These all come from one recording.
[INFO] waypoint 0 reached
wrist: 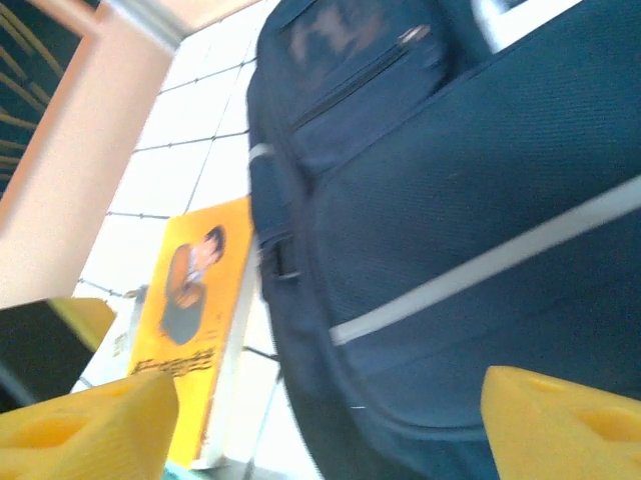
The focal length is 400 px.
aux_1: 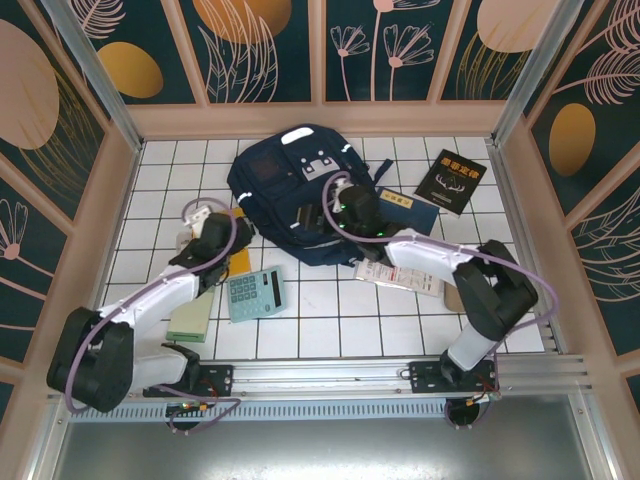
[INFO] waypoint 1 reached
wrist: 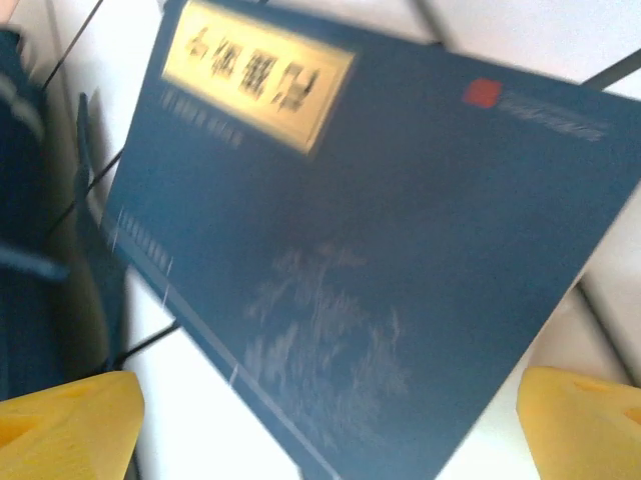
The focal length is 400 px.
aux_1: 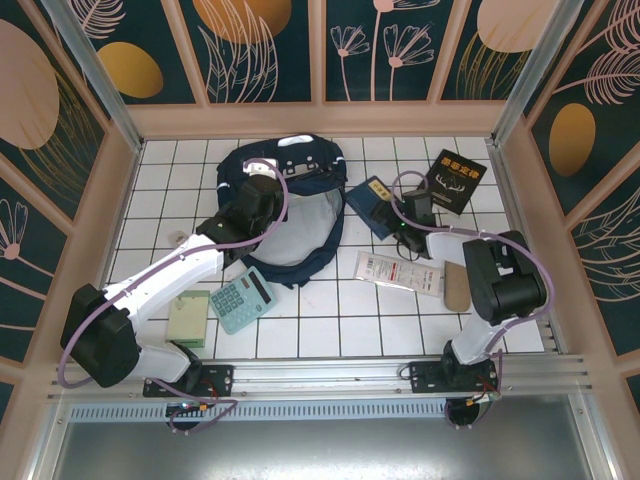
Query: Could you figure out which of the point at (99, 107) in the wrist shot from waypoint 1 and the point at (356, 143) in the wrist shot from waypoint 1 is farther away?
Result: point at (99, 107) in the wrist shot from waypoint 1
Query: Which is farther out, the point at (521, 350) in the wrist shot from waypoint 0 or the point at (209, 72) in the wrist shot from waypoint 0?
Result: point at (209, 72) in the wrist shot from waypoint 0
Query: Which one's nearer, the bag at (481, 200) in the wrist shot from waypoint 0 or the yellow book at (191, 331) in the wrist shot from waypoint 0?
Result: bag
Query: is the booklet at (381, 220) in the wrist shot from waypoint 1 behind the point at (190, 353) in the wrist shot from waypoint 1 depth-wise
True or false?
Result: false
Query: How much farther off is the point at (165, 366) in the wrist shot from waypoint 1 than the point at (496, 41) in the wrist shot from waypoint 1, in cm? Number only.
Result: 7.3
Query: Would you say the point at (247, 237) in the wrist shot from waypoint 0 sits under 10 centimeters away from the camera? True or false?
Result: false
